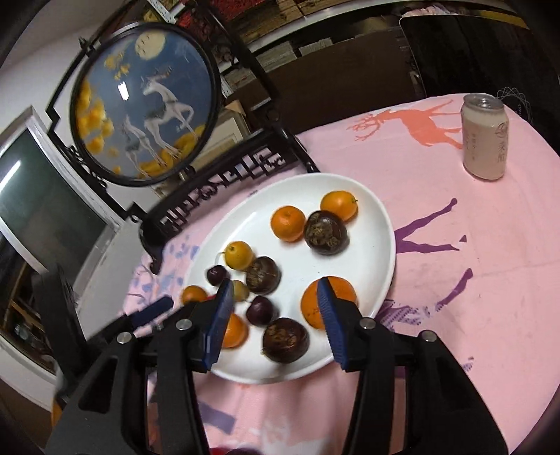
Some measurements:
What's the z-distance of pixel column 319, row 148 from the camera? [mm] It's about 376 millimeters away.
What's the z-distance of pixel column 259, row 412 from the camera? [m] Somewhere near 0.142 meters.
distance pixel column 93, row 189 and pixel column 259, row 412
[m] That's roughly 0.488 meters.
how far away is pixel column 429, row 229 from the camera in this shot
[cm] About 17.2 centimeters.
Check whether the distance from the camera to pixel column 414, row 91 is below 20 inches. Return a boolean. False
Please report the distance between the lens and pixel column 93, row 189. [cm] The camera is 32.9 centimeters from pixel column 93, row 189.
